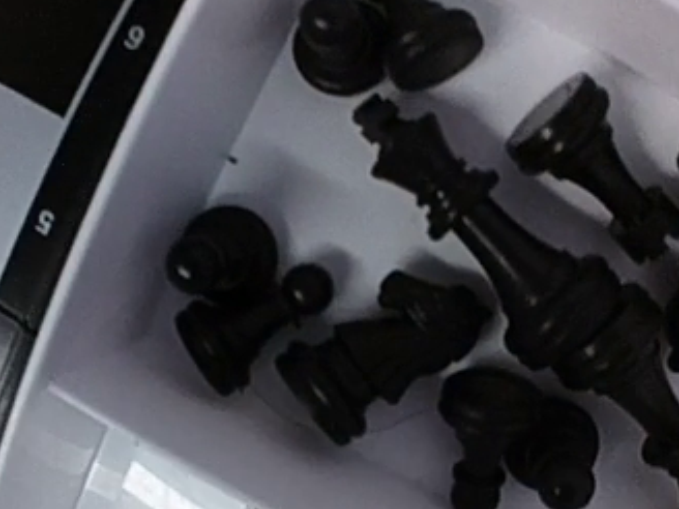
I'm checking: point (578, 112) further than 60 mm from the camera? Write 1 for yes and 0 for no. 1
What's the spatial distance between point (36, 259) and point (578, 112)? 84 mm
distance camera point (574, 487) 101 mm
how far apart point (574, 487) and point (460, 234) 43 mm
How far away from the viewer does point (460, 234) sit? 101 mm
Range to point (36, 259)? 104 mm
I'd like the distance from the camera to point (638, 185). 99 mm
